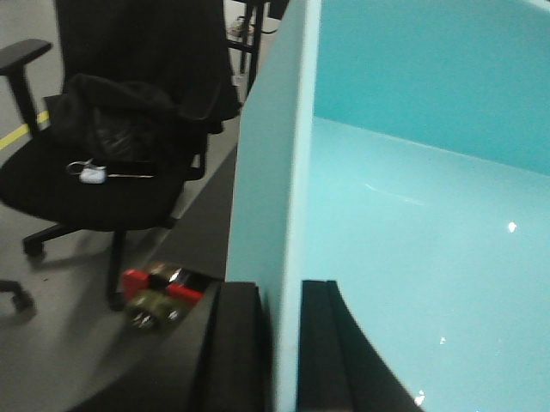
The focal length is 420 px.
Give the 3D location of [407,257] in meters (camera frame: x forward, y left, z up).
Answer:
(0.233, -0.078, -0.038)

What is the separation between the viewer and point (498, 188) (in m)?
0.26

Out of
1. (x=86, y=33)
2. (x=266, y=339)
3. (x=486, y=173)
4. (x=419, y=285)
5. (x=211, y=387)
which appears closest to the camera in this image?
(x=211, y=387)

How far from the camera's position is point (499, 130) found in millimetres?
249

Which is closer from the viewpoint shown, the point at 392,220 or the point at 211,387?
the point at 211,387

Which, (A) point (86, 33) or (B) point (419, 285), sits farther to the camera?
(A) point (86, 33)

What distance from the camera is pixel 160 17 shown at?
123.5cm

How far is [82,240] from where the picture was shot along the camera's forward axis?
5.649ft

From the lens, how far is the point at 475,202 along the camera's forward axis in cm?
25.1

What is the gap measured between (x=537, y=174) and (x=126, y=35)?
1.24 m

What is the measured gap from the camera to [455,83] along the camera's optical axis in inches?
8.71

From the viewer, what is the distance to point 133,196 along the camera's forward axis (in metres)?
1.30

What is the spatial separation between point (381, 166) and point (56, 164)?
129.8 cm

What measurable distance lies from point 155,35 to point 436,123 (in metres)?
1.16

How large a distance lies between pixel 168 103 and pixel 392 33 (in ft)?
3.69

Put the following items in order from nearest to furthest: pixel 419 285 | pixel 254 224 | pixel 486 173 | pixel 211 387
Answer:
pixel 211 387 → pixel 254 224 → pixel 419 285 → pixel 486 173

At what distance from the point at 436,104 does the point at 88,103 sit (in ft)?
3.87

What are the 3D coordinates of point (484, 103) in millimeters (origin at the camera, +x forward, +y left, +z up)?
(234, -120, 46)

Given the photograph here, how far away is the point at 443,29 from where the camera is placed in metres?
0.20

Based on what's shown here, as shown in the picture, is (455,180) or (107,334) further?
(107,334)

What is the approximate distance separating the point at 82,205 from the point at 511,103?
121.2 cm

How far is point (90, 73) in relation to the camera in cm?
132.6

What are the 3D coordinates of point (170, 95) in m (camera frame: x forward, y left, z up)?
(1.316, 0.293, 0.285)
